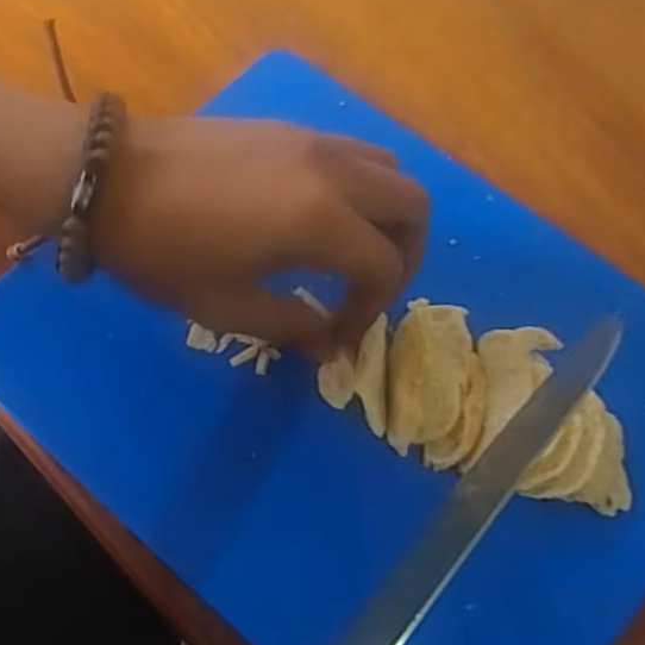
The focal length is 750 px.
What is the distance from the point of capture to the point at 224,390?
12.75 inches

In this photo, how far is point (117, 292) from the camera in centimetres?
33.6

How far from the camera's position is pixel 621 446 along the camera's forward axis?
0.334 meters

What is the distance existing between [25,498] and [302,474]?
0.219 meters

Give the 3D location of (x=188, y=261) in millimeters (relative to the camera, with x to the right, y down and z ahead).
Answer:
(-50, -21, 265)

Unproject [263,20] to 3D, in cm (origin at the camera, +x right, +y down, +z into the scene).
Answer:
(-3.8, -16.3, 43.5)

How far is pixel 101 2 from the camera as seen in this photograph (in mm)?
421

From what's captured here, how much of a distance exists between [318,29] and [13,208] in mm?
239

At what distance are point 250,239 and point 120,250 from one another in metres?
0.046

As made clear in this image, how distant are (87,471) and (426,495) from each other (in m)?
0.141

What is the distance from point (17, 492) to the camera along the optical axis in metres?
0.433

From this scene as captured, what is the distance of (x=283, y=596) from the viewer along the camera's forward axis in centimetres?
28.5

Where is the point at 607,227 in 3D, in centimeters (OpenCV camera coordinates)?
(13.1, -4.2, 40.6)

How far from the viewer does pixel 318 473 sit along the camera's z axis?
0.312 m

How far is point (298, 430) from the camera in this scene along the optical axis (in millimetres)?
320

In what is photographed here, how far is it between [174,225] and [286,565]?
0.140 meters

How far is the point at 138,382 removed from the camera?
0.321 m

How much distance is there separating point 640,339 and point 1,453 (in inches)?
14.17
